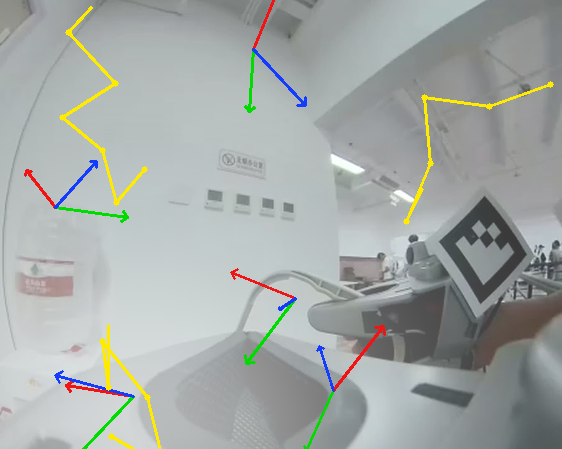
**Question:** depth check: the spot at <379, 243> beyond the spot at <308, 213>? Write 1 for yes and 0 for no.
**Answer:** 1

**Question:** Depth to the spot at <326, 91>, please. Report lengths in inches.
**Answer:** 52.0

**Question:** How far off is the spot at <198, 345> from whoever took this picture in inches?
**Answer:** 3.0

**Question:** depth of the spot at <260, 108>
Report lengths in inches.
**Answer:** 44.3

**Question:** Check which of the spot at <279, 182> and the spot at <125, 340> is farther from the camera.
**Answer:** spot at <279, 182>

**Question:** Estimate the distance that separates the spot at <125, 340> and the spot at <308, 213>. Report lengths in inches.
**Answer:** 44.0

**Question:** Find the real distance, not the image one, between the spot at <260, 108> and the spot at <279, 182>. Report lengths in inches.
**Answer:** 21.1

